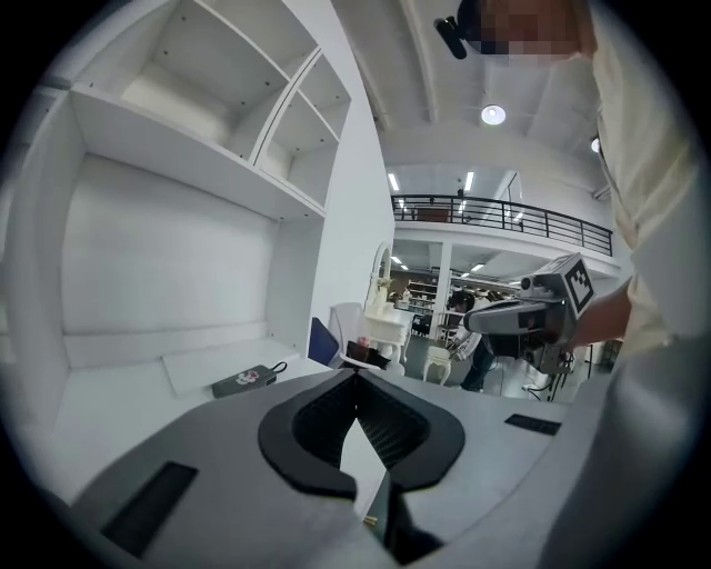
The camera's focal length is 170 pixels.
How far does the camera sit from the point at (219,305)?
48.6 cm
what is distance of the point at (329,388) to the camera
7.9 cm
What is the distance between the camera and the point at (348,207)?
116.2 cm
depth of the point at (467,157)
352.5 cm
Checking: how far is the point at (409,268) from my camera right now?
544.9 cm
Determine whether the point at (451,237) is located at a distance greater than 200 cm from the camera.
yes
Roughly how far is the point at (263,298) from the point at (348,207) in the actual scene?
87.1 cm
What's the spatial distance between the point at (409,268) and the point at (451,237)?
195.0 cm
